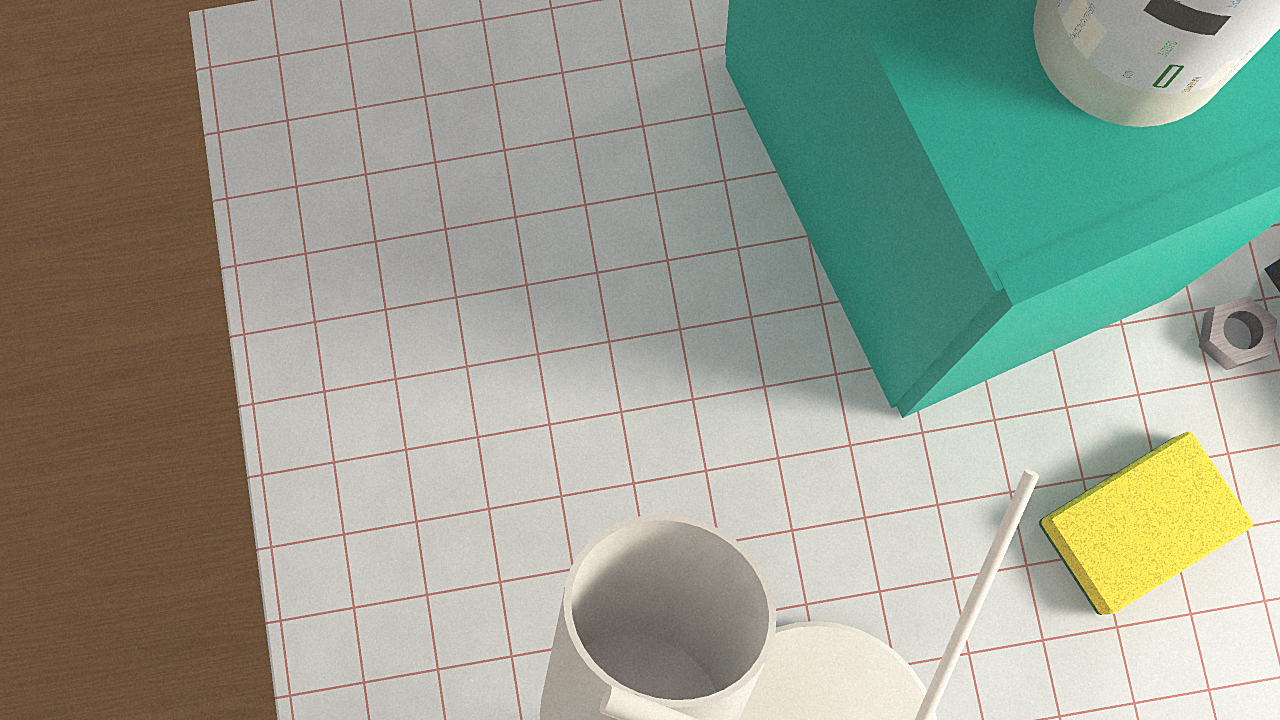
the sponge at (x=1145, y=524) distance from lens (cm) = 91
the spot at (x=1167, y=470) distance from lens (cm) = 92
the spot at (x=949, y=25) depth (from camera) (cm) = 66
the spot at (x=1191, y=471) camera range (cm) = 92
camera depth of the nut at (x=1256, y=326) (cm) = 95
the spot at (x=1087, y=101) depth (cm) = 65
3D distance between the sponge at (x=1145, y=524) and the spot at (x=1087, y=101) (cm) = 36
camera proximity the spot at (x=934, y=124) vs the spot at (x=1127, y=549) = spot at (x=934, y=124)
